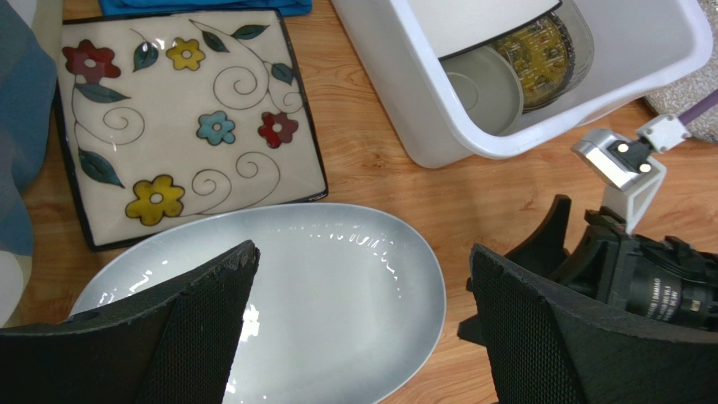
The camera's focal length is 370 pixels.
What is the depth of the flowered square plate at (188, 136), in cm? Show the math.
Real size ≈ 21.7 cm
Edges: (61, 142), (301, 83)
Size in pixels = √((301 − 61)² + (142 − 83)²) = 247 px
Depth = focal length × real size ÷ size in pixels = 370 × 21.7 ÷ 247 = 32.5 cm
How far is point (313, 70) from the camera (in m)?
0.401
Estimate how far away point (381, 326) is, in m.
0.366
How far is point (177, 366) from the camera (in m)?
0.087
